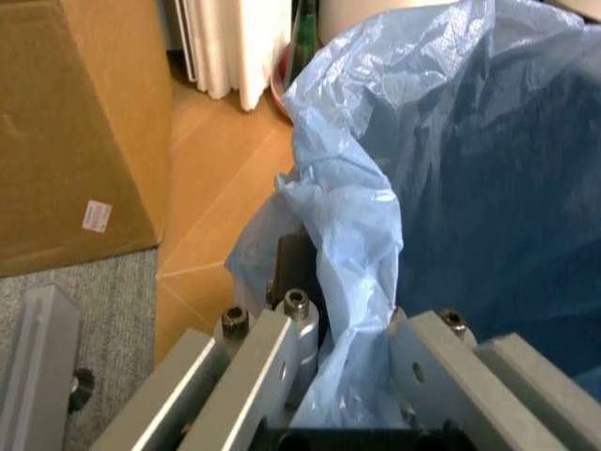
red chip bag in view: No.
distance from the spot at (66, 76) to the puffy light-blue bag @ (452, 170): 35.4 cm.
